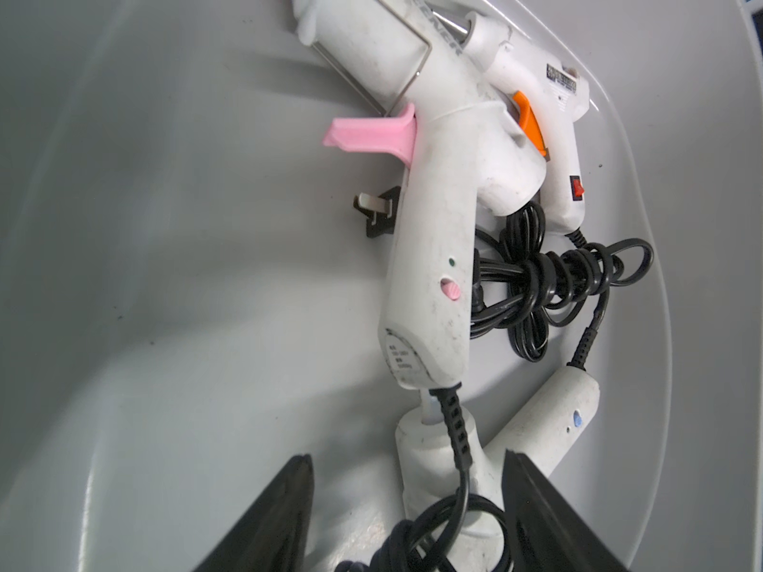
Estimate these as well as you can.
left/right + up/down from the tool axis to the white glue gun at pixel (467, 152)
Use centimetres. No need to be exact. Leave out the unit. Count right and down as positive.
(3, -7)

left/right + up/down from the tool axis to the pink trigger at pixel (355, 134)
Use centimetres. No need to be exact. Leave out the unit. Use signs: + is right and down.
(-2, -8)

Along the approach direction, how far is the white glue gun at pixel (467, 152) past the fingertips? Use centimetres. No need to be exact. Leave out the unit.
9

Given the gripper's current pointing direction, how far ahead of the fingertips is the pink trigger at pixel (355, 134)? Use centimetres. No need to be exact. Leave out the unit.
7

